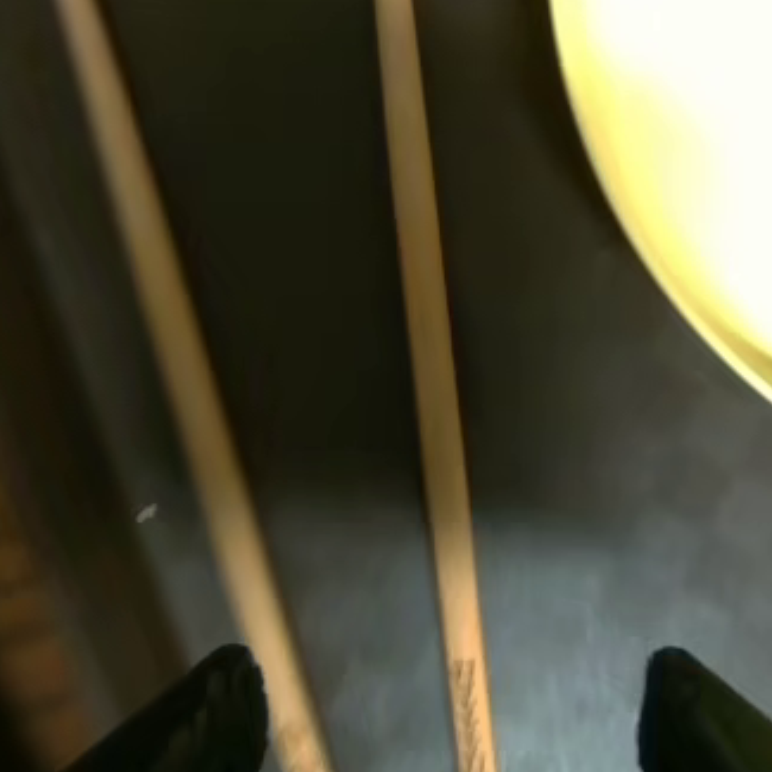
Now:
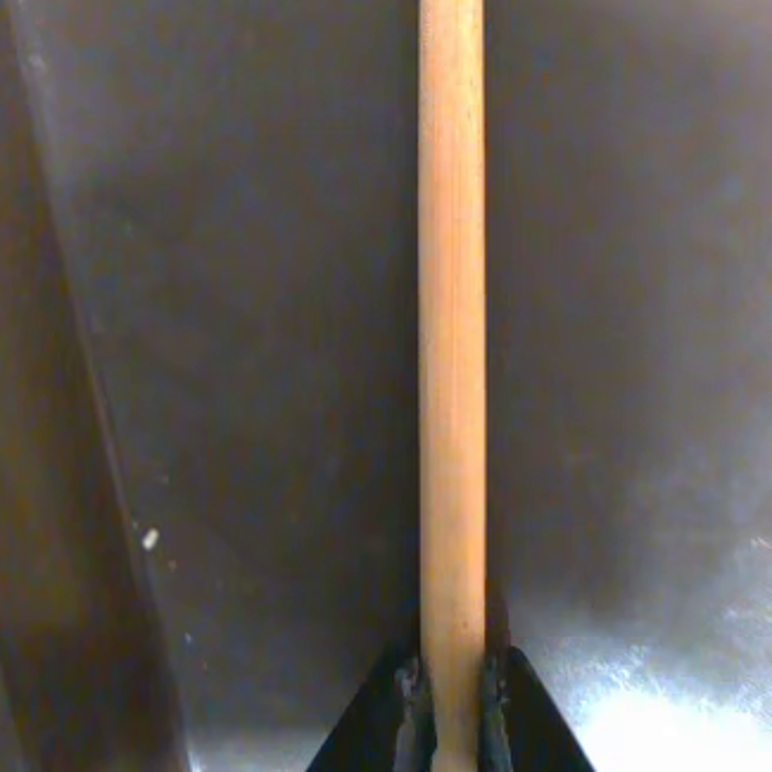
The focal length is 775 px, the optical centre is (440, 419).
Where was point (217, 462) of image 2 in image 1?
[178, 457]
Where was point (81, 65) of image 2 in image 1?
[59, 222]
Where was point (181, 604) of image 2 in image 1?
[168, 556]
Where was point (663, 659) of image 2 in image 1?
[497, 545]
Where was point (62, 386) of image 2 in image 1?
[73, 422]
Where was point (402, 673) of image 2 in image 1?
on the gripper
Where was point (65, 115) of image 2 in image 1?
[53, 254]
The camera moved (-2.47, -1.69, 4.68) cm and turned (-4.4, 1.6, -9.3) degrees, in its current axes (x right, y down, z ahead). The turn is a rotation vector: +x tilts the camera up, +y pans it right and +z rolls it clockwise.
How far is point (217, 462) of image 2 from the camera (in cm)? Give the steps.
In image 1: (178, 457)
Lens distortion: small
With the camera's turn undone = (178, 457) rotated by (4.4, -1.6, 9.3) degrees = (155, 353)
Parallax in y = 353 - 462 = -109 px
Pixels from centre = 353 - 419 = -66 px
Depth = (focal length × move down - pixels from centre × move ahead) / parallax = (775 × (-1.69) - (-66) × 4.68) / (-109) = (-1309.75 - (-308.88)) / (-109) = -1000.87 / (-109) = 9.2 cm
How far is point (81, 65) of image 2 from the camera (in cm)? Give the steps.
In image 1: (59, 222)
Lens distortion: small
With the camera's turn undone = (59, 222) rotated by (4.4, -1.6, 9.3) degrees = (65, 90)
Parallax in y = 90 - 65 = 25 px
Pixels from centre = 90 - 419 = -329 px
Depth = (focal length × move down - pixels from centre × move ahead) / parallax = (775 × (-1.69) - (-329) × 4.68) / 25 = (-1309.75 - (-1539.72)) / 25 = 229.97 / 25 = 9.2 cm
